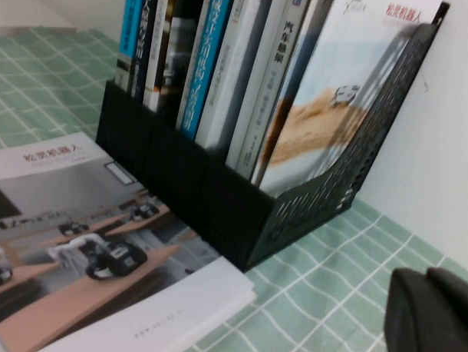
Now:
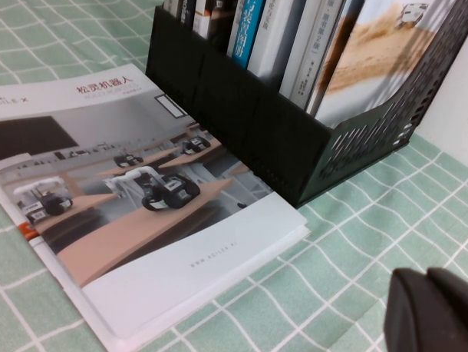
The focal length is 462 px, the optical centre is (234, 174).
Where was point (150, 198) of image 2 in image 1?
[95, 267]
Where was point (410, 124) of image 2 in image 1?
[351, 189]
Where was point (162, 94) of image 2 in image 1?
[111, 161]
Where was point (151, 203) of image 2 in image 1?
[95, 271]
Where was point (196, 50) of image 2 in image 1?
[146, 122]
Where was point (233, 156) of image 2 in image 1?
[182, 222]
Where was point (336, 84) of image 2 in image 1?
[278, 157]
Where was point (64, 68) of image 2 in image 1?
[11, 136]
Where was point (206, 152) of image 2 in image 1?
[155, 218]
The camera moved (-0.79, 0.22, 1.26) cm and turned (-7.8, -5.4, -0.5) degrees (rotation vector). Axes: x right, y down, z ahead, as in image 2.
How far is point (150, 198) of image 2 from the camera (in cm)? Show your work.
Same point in image 1: (95, 267)
Lens distortion: small
Corrected for the turn = (95, 267) rotated by (7.8, 5.4, 0.5) degrees = (143, 201)
Parallax in x = 143 − 150 = -7 px, too small to triangulate
Depth ≈ 40.1 cm
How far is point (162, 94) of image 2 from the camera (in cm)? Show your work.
Same point in image 1: (111, 161)
Lens distortion: small
Corrected for the turn = (111, 161) rotated by (7.8, 5.4, 0.5) degrees = (156, 97)
Parallax in x = 156 − 162 = -6 px, too small to triangulate
Depth ≈ 53.1 cm
